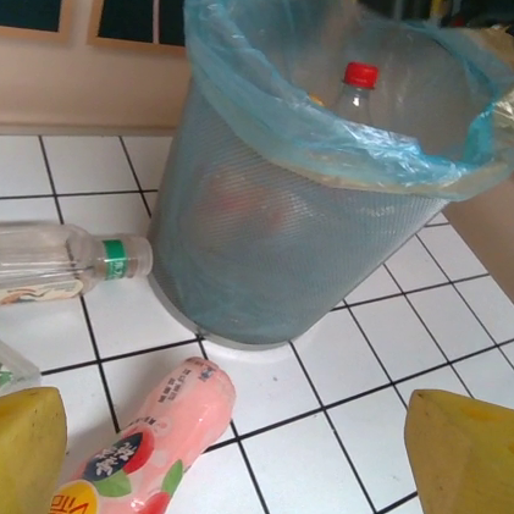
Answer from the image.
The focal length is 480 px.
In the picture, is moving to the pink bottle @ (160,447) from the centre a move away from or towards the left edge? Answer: Towards
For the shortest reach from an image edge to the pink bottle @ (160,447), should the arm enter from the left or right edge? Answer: Left
